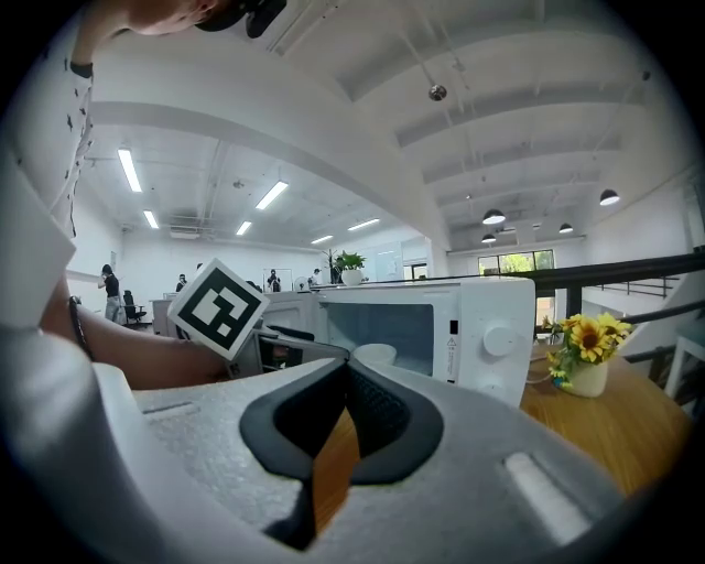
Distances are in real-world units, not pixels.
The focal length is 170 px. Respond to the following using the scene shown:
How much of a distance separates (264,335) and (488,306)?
0.258 metres

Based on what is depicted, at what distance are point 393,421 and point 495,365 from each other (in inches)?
7.97

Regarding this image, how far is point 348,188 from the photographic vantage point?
6.039ft

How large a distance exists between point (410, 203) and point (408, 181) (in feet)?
1.545

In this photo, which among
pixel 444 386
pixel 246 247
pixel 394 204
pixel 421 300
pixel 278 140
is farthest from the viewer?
pixel 246 247

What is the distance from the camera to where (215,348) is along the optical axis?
0.349ft

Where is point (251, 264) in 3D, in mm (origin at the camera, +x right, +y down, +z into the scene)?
(-3414, -537, 5192)

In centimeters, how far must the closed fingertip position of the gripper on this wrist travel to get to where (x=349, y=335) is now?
46.2

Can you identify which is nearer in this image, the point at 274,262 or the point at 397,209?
the point at 397,209

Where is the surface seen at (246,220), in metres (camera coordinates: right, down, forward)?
(-3.068, -1.742, 4.233)

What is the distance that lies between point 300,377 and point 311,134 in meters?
1.876

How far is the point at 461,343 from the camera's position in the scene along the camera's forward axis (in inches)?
7.82

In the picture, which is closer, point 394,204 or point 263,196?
point 394,204

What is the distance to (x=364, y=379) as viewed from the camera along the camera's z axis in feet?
0.275

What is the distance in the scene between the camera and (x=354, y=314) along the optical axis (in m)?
0.571

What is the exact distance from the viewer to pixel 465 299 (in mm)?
195

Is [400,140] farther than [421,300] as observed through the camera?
Yes

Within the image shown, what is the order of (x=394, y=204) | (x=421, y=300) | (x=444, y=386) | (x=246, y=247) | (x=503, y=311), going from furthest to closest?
(x=246, y=247) → (x=394, y=204) → (x=421, y=300) → (x=503, y=311) → (x=444, y=386)

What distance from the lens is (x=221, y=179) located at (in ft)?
8.839

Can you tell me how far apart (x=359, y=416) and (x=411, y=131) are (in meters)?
3.817

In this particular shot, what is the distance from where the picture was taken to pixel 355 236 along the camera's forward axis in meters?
5.553

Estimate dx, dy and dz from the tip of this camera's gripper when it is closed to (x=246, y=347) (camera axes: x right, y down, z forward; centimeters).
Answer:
(-9.1, 0.9, 2.7)

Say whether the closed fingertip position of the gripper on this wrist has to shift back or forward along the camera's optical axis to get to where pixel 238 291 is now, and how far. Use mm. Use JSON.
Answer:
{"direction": "forward", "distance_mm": 21}

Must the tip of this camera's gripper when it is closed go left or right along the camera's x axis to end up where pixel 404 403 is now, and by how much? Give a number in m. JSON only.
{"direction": "right", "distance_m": 0.029}

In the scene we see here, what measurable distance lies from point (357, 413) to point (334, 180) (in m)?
1.959

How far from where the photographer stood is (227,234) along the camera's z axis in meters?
4.734

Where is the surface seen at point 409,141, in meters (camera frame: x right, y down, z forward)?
(1.068, -2.579, 2.467)
